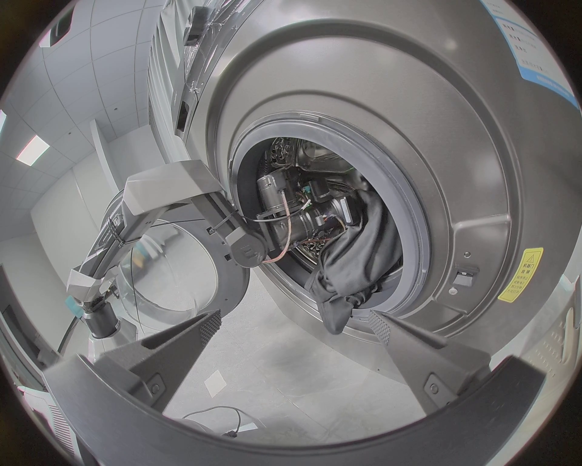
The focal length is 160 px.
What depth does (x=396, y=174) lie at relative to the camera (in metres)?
0.092

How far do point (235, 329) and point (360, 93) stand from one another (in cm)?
88.8

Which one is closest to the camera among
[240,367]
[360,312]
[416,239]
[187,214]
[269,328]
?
[416,239]

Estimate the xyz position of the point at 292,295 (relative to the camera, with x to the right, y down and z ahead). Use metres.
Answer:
(0.004, 0.164, 0.396)

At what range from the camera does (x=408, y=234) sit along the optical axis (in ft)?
0.348

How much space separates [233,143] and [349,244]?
0.221 m

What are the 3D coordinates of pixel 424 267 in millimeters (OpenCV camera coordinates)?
(112, 29, 107)

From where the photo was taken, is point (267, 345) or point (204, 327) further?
point (267, 345)

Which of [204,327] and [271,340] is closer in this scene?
[204,327]

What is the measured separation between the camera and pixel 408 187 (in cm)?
9.1

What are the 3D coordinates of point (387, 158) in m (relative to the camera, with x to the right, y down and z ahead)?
(0.066, -0.051, 0.091)

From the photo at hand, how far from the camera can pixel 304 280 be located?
35.5cm

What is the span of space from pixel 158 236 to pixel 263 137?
1.147 ft

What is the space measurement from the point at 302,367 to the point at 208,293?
0.404 meters

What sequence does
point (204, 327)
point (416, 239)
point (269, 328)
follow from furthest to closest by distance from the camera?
point (269, 328)
point (416, 239)
point (204, 327)

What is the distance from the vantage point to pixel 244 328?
0.671 meters

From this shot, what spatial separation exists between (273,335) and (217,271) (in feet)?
1.373

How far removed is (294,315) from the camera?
1.703 feet

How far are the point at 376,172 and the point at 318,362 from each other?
0.596 m

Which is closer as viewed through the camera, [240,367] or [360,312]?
[360,312]

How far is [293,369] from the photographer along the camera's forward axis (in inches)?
17.58

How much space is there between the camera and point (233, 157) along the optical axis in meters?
0.213

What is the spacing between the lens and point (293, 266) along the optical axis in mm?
379
